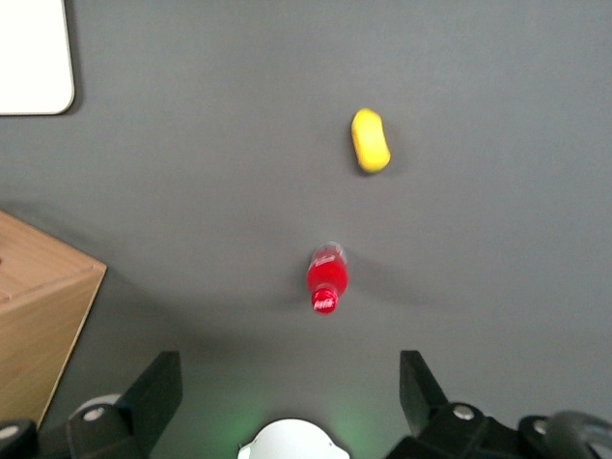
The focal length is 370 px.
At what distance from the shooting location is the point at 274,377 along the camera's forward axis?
2.029 ft

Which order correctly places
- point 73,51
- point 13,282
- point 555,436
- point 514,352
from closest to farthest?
point 555,436 → point 13,282 → point 73,51 → point 514,352

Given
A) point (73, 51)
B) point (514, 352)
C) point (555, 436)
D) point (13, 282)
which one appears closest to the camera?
point (555, 436)

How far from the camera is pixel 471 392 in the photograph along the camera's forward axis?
602 mm

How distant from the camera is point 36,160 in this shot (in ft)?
1.90

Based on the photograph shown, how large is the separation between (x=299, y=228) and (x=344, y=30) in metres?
0.29

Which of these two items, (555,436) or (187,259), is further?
(187,259)

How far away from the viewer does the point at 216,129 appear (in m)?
0.55

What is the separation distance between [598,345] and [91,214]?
82.8 cm

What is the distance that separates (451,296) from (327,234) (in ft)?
0.71

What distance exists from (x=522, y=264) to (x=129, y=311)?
629mm

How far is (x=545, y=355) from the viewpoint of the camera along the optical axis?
1.912ft

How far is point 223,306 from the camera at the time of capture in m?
0.60

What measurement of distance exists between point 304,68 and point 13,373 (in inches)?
22.55

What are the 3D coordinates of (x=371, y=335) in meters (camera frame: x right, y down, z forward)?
(0.104, 0.171, 0.595)

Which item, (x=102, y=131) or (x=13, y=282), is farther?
(x=102, y=131)

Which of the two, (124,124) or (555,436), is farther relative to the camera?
(124,124)

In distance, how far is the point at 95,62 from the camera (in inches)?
21.57

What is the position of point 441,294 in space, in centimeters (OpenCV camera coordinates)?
(21.1, 10.1, 57.6)

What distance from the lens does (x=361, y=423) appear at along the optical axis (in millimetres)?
624

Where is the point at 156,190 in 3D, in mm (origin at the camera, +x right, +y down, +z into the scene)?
(-230, -60, 575)

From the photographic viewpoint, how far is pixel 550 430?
0.08 metres

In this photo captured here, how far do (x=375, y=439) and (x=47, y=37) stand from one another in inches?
32.04
